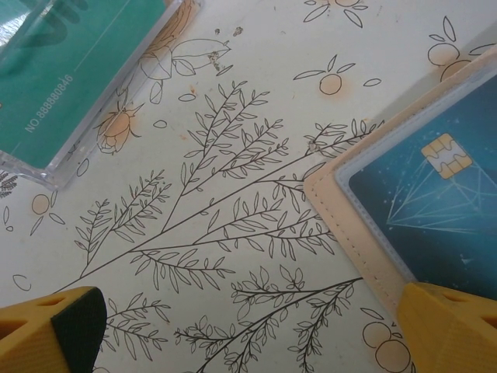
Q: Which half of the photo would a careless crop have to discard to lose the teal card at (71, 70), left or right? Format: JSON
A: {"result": "left"}
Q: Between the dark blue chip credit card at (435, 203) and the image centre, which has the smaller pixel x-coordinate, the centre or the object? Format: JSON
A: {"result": "the centre"}
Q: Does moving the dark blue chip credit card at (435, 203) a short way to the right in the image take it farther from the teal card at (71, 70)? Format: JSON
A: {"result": "yes"}
